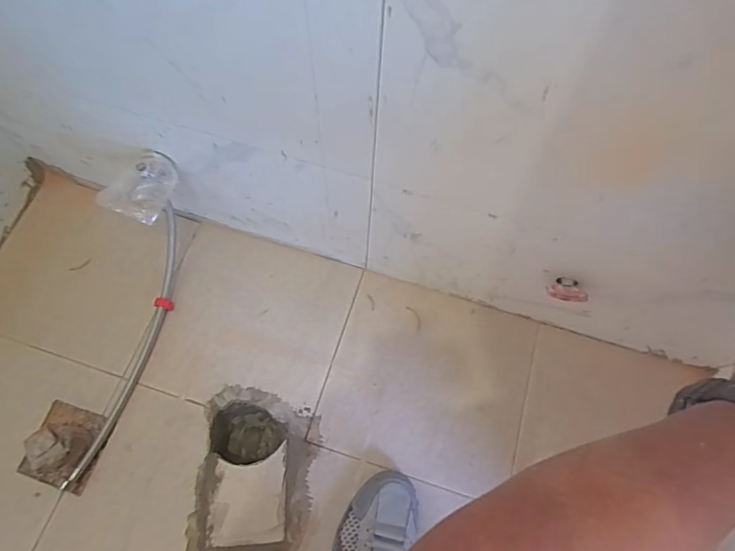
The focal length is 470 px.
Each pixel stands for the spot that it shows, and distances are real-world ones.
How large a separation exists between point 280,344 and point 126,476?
28.6 cm

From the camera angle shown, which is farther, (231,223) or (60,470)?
(231,223)

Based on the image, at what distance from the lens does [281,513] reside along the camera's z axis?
0.665 metres

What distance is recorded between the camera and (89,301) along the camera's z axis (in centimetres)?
79.5

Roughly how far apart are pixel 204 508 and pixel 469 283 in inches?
19.68

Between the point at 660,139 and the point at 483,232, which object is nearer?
the point at 660,139

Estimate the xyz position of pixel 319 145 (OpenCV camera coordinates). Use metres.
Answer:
(-0.052, -0.142, 0.513)

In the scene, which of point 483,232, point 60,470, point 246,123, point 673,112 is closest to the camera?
point 673,112

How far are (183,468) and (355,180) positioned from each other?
1.568ft

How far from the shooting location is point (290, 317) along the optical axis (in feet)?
2.495

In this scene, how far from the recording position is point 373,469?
683 millimetres

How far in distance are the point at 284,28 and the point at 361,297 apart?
46.1cm

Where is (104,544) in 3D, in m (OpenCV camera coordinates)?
(-0.364, 0.371, 0.649)

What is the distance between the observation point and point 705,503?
0.241 metres

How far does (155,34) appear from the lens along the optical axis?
1.389 feet

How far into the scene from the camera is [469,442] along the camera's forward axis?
708mm

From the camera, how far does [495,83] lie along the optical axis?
1.183 ft

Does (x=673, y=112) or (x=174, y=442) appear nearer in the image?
(x=673, y=112)

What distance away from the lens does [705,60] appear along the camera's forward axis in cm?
29.5

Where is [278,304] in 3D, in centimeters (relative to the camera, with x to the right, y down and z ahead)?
(-14.6, 4.7, 76.9)

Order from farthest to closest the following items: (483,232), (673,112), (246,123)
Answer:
(483,232) > (246,123) > (673,112)

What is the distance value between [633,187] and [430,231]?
0.803 feet

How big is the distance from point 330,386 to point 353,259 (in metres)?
0.202
